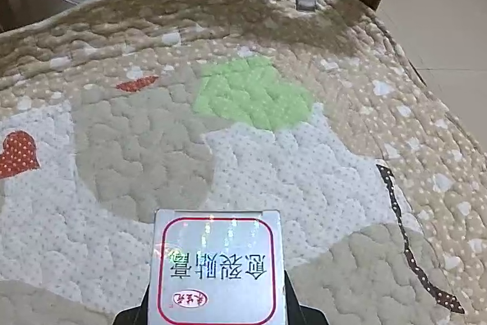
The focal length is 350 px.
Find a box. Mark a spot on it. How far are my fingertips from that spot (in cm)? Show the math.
Where the fingertips would meet: pixel (219, 282), depth ≈ 13.1 cm
Box: pixel (217, 270), depth ≈ 8.7 cm
Ahead = object depth - fingertip depth = 8.7 - 13.1 = -4.4 cm
Right of the fingertips ≈ 0.0 cm
Down from the fingertips ≈ -1.5 cm
Straight-line distance = sqrt(ahead^2 + right^2 + down^2) = sqrt((-4.4)^2 + 0.0^2 + (-1.5)^2) = 4.6 cm
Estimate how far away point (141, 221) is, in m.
0.208
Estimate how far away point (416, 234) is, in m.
0.212
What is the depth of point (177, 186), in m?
0.220
